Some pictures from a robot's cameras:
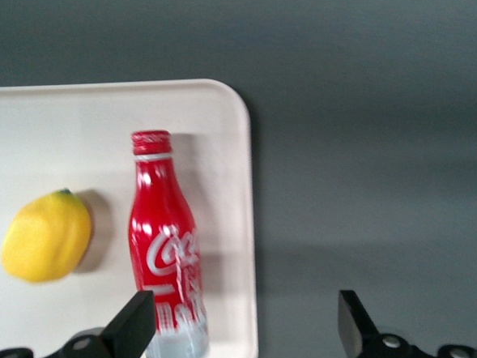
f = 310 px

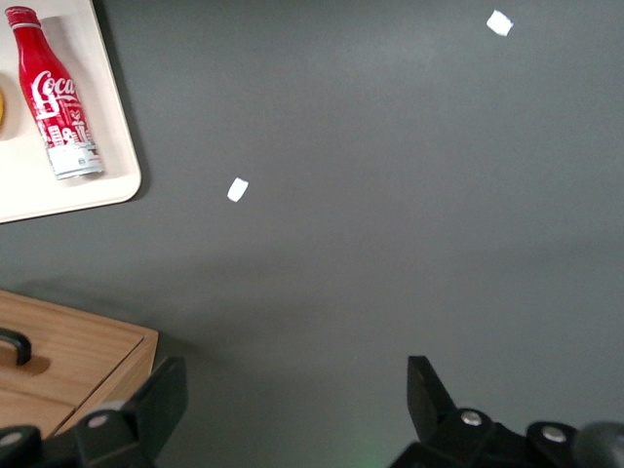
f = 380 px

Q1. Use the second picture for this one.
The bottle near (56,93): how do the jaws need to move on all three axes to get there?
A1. Left 288mm / up 179mm / forward 293mm

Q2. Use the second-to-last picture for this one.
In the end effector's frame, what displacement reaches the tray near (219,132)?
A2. Left 27mm / up 86mm / forward 116mm

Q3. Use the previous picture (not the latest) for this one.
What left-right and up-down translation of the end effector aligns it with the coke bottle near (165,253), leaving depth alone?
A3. Left 58mm / up 0mm

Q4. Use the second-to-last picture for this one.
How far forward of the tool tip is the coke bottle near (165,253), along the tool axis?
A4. Around 62mm

